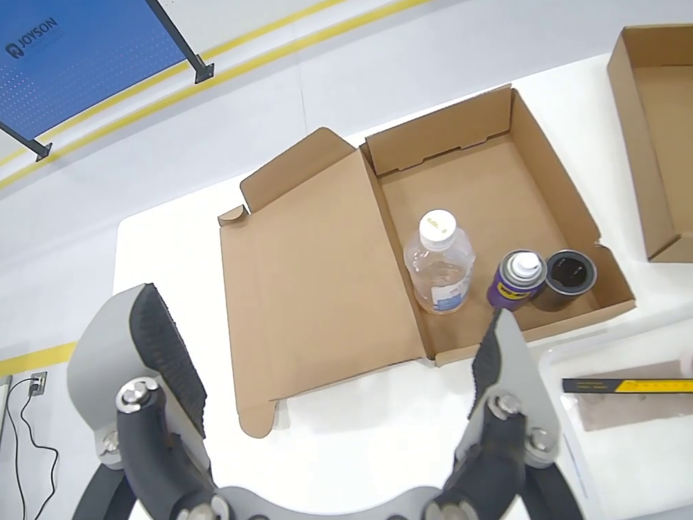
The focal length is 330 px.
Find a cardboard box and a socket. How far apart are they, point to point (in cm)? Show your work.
Cardboard box: at (318, 288), depth ~ 44.9 cm
Socket: at (38, 385), depth ~ 163.0 cm
Gap across the image ~ 159.4 cm
Depth gap = 163.0 - 44.9 = 118.1 cm
Distance = sqrt(gap across the image**2 + depth gap**2) = sqrt(159.4**2 + 118.1**2) = 198.4 cm
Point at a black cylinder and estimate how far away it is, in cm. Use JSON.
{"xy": [571, 279], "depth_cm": 35.3}
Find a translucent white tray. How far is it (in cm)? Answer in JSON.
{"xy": [678, 489], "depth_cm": 31.3}
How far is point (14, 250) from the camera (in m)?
2.09
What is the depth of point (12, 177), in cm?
243.9
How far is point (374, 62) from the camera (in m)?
1.70
